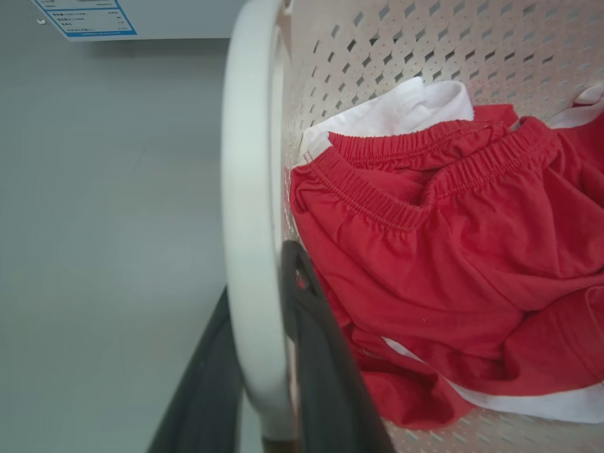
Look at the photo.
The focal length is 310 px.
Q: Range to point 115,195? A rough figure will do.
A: 22 centimetres
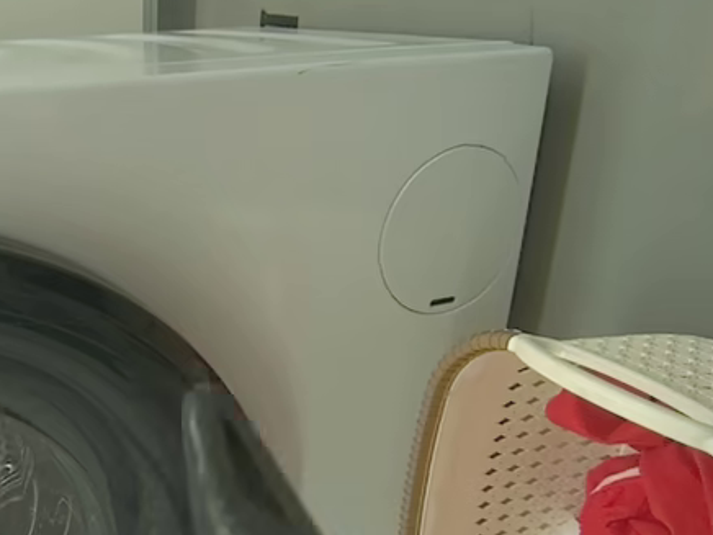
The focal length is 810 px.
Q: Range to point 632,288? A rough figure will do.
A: 58 centimetres
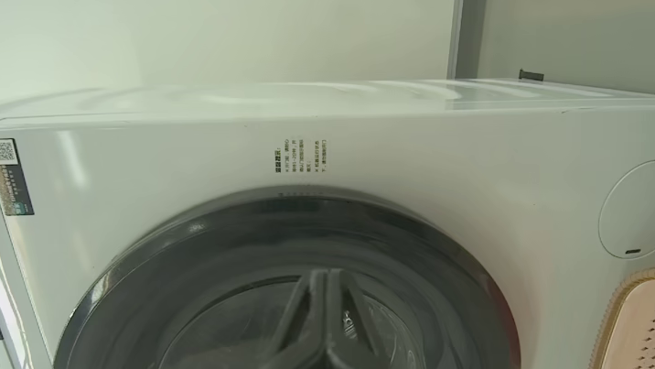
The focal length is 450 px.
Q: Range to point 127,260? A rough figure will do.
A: 40 centimetres
